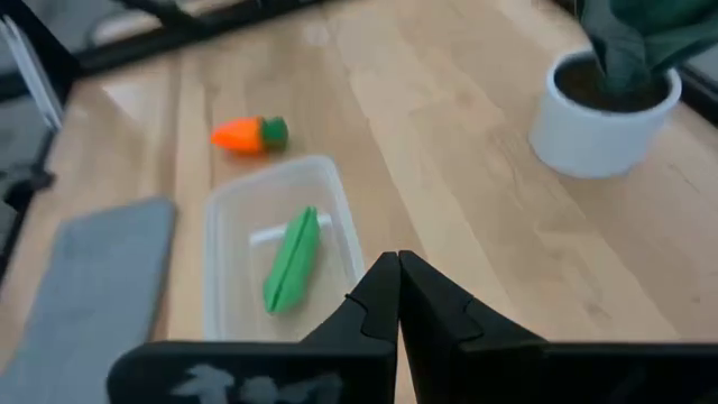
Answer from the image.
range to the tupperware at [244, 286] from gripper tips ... 0.237 m
